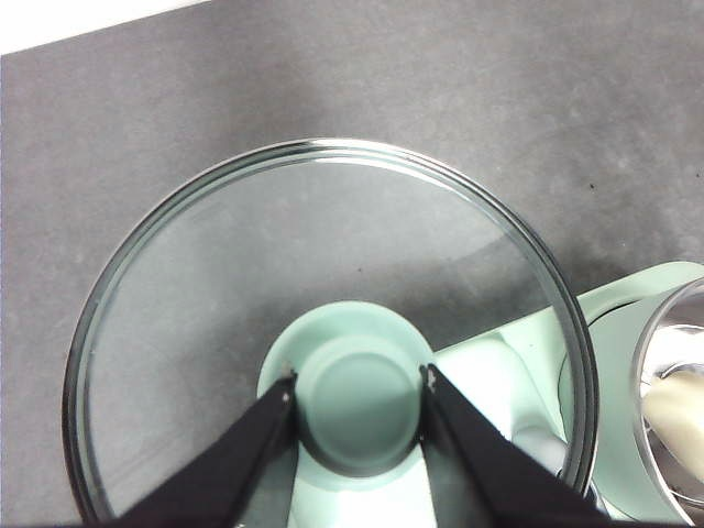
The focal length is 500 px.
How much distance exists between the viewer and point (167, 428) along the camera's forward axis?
0.371 metres

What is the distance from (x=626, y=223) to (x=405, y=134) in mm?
210

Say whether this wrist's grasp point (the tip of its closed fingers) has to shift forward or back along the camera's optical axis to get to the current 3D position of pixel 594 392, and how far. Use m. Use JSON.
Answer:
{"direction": "forward", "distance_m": 0.032}

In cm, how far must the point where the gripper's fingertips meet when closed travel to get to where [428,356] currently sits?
1.7

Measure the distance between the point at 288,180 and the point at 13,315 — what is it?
9.22 inches

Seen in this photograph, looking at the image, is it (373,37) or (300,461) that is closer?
(300,461)

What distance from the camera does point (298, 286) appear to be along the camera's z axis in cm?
40.6

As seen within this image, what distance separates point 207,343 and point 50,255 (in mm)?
144

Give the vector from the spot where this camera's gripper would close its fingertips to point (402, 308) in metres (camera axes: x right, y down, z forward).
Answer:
(0.033, 0.007, 0.287)

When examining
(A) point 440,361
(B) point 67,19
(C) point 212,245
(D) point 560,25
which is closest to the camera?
(A) point 440,361

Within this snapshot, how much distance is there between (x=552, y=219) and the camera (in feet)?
1.438

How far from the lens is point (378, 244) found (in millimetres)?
420

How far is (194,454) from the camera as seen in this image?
36.8cm

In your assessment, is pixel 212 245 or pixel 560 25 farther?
pixel 560 25

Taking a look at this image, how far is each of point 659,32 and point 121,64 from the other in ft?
1.692

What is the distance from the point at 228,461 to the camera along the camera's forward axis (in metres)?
0.081

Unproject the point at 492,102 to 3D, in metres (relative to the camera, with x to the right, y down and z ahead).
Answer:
(0.122, -0.150, 0.465)

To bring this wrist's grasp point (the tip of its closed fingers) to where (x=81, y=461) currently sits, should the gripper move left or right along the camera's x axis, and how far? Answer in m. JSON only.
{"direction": "left", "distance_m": 0.078}

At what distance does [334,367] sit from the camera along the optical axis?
106 mm

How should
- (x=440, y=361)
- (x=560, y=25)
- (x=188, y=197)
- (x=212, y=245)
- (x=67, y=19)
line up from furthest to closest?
(x=560, y=25) > (x=67, y=19) > (x=212, y=245) > (x=440, y=361) > (x=188, y=197)

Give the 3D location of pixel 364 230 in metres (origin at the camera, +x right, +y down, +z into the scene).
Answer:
(0.004, -0.029, 0.419)

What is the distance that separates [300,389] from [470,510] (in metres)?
0.042

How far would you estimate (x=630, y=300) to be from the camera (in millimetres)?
386

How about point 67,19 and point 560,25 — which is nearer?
point 67,19

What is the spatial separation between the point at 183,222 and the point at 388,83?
354mm

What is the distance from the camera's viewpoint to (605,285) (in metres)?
0.400

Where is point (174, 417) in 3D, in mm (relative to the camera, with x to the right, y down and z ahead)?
(-139, 114, 374)
